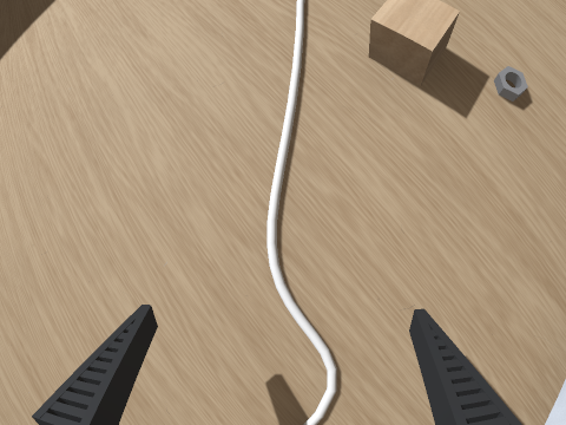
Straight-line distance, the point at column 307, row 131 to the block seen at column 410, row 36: 84 mm.
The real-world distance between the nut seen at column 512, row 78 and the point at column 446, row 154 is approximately 77 mm.
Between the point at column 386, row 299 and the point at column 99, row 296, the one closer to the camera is the point at column 386, row 299.
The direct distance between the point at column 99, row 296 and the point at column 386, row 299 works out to 188 mm.
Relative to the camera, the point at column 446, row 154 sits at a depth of 193 mm.
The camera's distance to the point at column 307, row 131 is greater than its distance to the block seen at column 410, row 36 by 42 mm.
